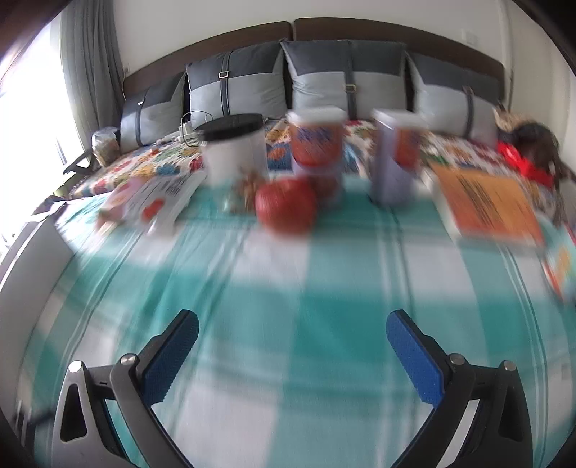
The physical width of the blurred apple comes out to 6.6 cm.
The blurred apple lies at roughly 20.9 cm from the camera.
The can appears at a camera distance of 21.3 cm.
